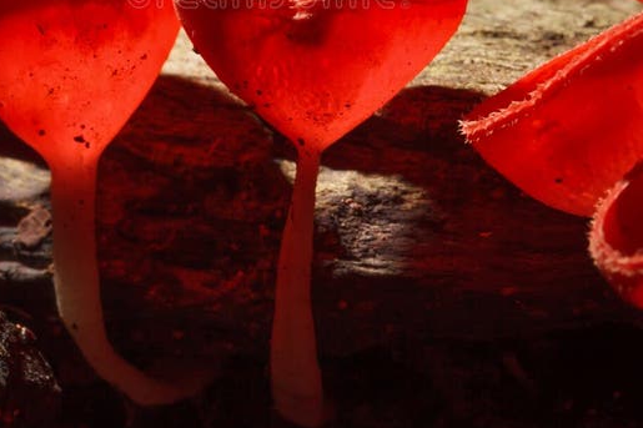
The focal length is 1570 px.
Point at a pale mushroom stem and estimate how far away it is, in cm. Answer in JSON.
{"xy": [296, 308], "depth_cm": 15.3}
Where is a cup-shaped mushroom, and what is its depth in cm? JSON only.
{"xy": [309, 76], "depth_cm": 14.1}
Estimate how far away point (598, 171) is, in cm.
14.4
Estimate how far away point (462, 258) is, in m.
0.159
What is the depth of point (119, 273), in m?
0.164
